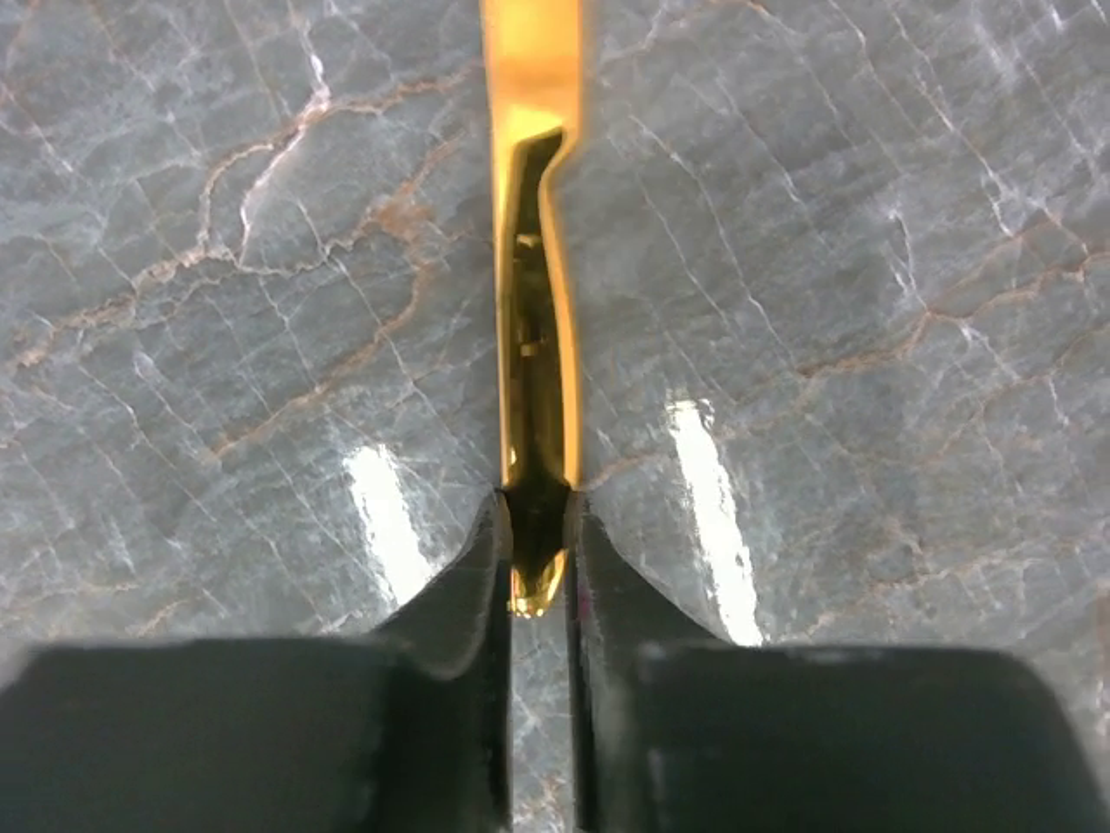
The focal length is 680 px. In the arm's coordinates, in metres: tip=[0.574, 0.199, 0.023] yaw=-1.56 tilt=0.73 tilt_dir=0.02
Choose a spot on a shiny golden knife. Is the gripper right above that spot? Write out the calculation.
Shiny golden knife: at (533, 35)
Where the gripper would land: (543, 505)
Error right in the picture ≈ -0.001 m
Error up in the picture ≈ 0.098 m
Picture right, in the arm's axes = (cos(yaw), sin(yaw)) = (cos(-1.56), sin(-1.56)) = (0.011, -1.000)
Picture up, in the arm's axes = (-sin(yaw), cos(yaw)) = (1.000, 0.011)
Move = error right · picture right + error up · picture up = -0.001 · (0.011, -1.000) + 0.098 · (1.000, 0.011) = (0.098, 0.002) m
New position = tip + move = (0.574, 0.199) + (0.098, 0.002) = (0.672, 0.201) m
Length of the move = √(0.098² + 0.002²) = 0.098 m
Lined up (within 0.02 m)? 0.098 ≥ 0.02, so no
